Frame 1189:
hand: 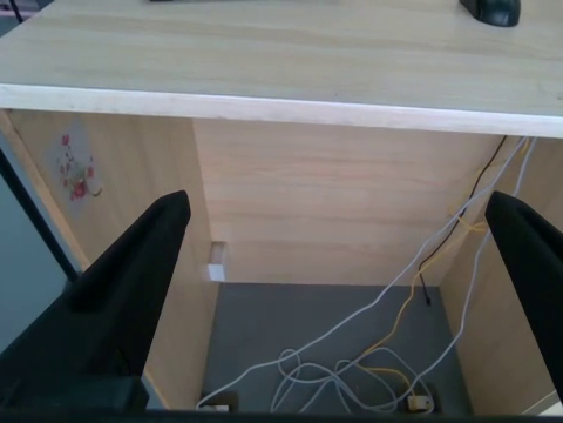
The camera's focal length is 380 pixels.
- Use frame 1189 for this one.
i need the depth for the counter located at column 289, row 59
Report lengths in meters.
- Seen from the camera, the counter located at column 289, row 59 lies at a depth of 0.341 m.
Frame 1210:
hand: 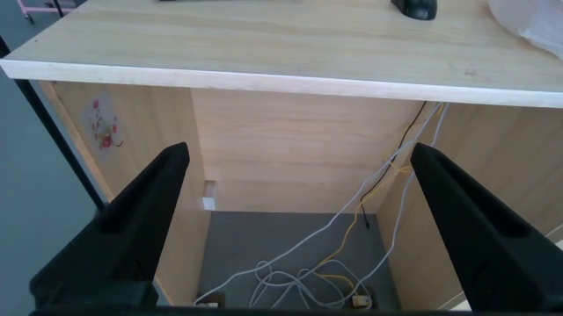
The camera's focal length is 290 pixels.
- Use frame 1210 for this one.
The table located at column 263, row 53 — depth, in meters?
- Measured from the camera, the table located at column 263, row 53 is 0.322 m away.
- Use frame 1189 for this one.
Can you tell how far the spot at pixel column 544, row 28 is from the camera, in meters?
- The range from the camera to the spot at pixel column 544, row 28 is 0.429 m.
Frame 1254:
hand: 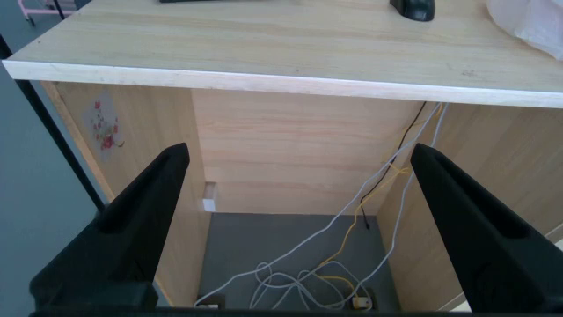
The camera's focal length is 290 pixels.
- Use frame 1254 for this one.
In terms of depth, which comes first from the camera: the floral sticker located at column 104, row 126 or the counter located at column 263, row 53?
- When the floral sticker located at column 104, row 126 and the counter located at column 263, row 53 are compared by distance to the camera, the closer is the counter.
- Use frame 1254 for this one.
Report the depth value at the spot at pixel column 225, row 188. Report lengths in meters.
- Seen from the camera, the spot at pixel column 225, row 188 lies at a depth of 1.178 m.
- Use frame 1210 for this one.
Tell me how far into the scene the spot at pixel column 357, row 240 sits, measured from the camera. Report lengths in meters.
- The distance between the lens and the spot at pixel column 357, row 240 is 1.259 m.
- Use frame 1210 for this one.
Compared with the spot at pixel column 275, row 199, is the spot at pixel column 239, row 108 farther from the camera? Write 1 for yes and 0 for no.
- 0
